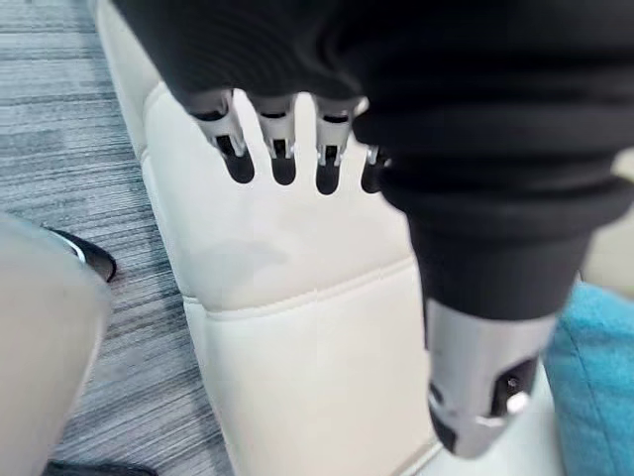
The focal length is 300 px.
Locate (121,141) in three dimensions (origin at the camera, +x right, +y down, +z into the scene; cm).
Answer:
(-33.3, -17.3, 49.1)

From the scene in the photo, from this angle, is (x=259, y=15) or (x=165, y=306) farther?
(x=165, y=306)

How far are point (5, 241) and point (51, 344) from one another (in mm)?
66

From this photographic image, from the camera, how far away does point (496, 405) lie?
0.223ft

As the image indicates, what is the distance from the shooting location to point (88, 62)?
477mm

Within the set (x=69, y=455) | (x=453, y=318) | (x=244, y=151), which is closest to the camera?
(x=453, y=318)

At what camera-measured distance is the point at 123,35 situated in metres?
0.172

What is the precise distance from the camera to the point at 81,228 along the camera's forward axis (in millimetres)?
466

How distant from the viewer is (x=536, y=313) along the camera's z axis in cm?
5.4

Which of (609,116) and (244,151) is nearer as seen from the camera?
(609,116)

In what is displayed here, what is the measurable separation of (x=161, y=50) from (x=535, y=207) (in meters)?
0.075

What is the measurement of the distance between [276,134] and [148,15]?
0.088 m

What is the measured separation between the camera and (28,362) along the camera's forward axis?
0.540ft

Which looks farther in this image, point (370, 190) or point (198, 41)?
point (370, 190)

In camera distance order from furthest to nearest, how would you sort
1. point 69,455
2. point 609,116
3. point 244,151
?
point 69,455 → point 244,151 → point 609,116

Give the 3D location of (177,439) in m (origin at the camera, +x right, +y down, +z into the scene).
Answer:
(-0.253, 0.331, 0.515)

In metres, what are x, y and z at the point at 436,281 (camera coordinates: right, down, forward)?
(0.022, 0.007, 0.060)

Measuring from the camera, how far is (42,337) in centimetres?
17.4

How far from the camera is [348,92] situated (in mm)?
68

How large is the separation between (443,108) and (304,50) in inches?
1.11

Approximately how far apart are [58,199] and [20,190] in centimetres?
4.8

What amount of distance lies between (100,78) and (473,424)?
653mm

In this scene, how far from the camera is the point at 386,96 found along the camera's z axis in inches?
1.98
